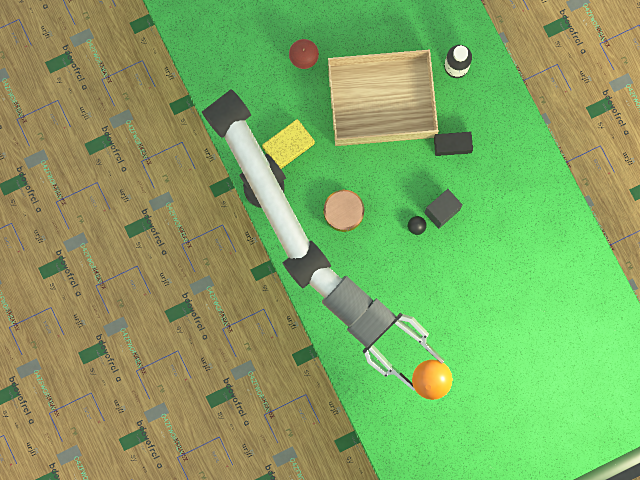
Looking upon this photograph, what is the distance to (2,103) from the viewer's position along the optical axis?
436.7 cm

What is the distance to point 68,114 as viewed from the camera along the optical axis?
4.36 metres

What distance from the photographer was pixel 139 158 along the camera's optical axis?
434.7 cm

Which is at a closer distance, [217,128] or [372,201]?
[217,128]

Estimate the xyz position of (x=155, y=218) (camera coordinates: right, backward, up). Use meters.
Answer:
(-0.408, -4.322, 0.053)

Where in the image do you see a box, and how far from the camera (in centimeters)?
(453, 143), 365.1 centimeters

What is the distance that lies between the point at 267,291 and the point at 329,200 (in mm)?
711

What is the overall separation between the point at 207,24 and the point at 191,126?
0.66 metres

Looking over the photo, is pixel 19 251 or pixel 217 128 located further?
pixel 19 251

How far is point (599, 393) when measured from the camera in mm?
3605

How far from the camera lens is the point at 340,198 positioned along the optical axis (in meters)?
3.63

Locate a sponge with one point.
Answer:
(288,144)

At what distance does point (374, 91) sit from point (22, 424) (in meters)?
1.25

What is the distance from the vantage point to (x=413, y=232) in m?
3.63

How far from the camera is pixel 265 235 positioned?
3654 millimetres

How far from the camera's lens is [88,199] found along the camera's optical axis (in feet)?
14.20

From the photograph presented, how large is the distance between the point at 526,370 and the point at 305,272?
1.829 ft

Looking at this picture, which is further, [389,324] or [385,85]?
[385,85]

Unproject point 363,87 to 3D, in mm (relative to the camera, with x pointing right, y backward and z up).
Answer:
(93, -3705, 325)
